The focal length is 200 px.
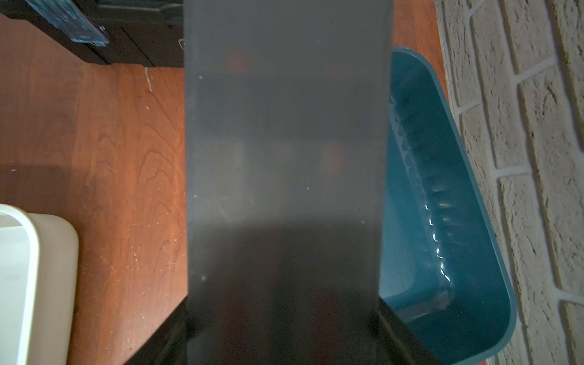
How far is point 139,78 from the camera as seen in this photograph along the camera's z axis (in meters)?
0.309

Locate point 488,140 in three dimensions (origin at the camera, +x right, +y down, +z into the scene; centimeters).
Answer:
(29.7, -5.2, 29.3)

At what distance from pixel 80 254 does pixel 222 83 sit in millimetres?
344

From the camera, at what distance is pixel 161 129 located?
11.90 inches

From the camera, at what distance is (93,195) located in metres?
0.284

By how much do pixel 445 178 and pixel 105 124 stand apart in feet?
1.607

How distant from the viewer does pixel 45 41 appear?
0.998 feet

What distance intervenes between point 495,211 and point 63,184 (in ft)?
1.968

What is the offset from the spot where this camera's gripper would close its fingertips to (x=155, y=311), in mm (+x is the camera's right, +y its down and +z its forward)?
(-168, 112, 175)

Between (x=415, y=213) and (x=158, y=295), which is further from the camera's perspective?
(x=415, y=213)

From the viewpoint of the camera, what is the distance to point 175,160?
0.978 ft

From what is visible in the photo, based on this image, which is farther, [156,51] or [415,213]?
[415,213]

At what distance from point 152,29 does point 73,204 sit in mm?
242

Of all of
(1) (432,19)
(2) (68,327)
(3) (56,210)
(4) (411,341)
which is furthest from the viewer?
(1) (432,19)

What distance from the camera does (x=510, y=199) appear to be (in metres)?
0.264

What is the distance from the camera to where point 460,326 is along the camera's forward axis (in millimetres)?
262

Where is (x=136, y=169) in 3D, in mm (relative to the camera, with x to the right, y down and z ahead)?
(-208, -13, 293)

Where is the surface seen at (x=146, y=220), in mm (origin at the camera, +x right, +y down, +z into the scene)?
(-188, 54, 285)

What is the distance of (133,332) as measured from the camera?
0.266 meters

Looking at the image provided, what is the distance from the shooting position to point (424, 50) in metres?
0.367

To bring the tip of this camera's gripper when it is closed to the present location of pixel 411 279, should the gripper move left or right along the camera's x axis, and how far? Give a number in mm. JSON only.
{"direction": "right", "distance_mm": 188}

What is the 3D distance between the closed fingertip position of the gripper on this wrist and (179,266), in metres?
0.240

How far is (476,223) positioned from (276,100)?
0.317 metres

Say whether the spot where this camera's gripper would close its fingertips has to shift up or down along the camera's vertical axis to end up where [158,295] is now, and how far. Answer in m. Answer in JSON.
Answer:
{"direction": "down", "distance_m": 0.095}

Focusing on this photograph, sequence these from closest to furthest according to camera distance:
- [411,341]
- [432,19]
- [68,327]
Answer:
[411,341], [68,327], [432,19]

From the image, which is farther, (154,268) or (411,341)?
(154,268)

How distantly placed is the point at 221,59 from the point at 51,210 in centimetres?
36.7
